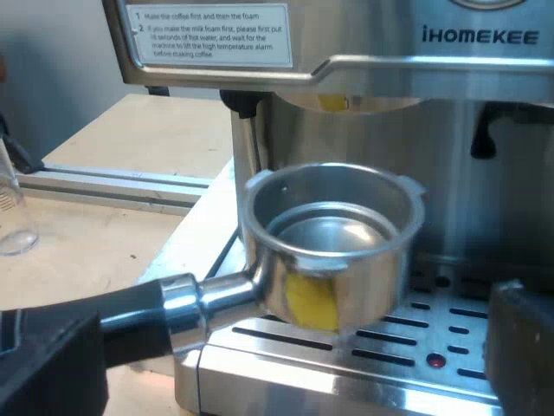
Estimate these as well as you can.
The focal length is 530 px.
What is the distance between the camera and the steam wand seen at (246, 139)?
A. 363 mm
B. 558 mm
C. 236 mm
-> A. 363 mm
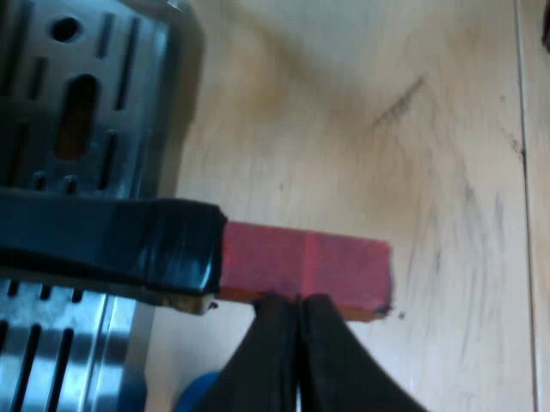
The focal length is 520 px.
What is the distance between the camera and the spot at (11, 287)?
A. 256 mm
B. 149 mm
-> A. 256 mm
